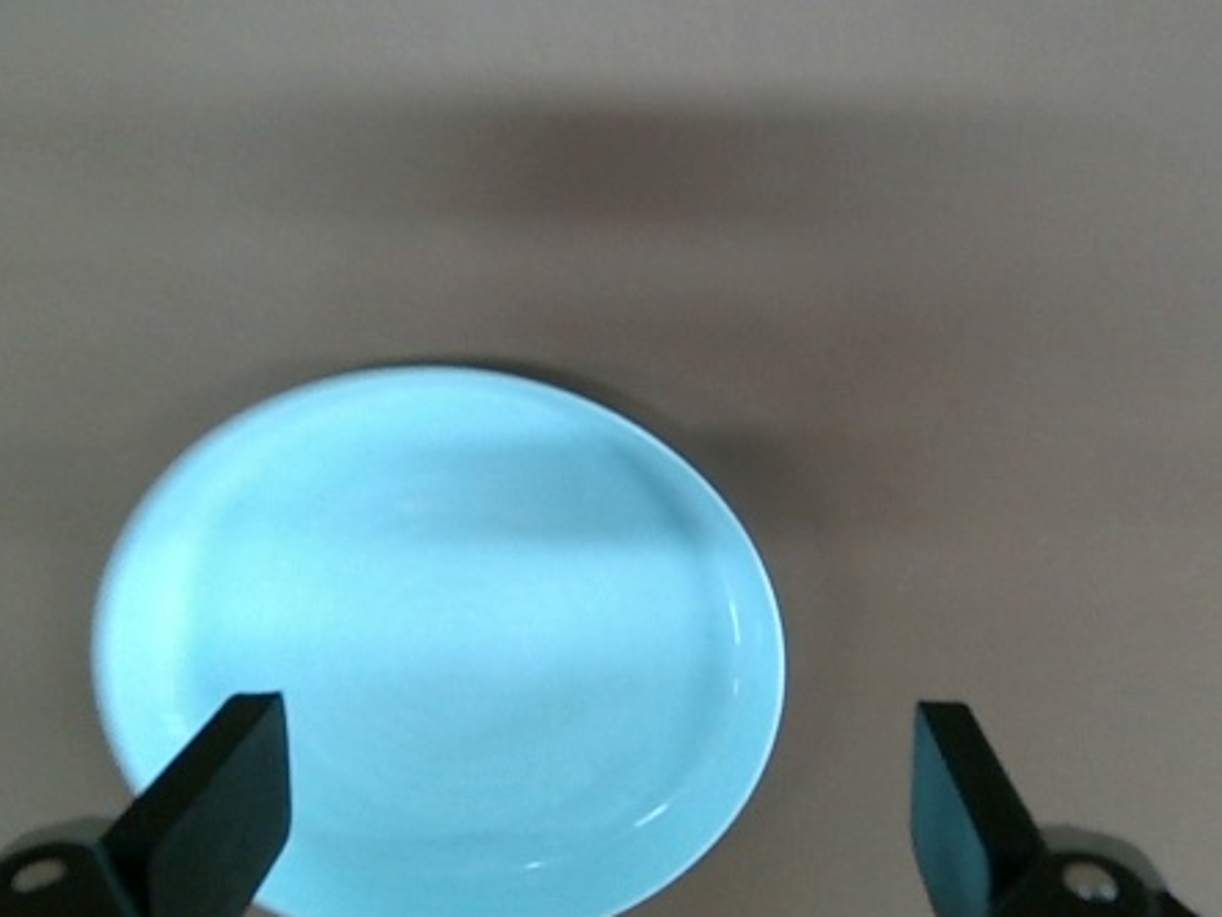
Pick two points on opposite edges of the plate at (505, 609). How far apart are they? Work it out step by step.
Actual size ≈ 19.0 cm
Edge pixels: (94, 658), (783, 658)
Size in the image = 783 - 94 = 689 px
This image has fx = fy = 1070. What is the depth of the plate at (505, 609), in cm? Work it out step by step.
Depth = focal length · actual size / size in the image = 1070 · 19.0 / 689 = 29.5 cm
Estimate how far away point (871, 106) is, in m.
0.28
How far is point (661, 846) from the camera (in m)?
0.32
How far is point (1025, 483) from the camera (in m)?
0.31
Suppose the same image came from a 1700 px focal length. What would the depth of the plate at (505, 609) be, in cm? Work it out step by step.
Depth = focal length · actual size / size in the image = 1700 · 19.0 / 689 = 46.9 cm
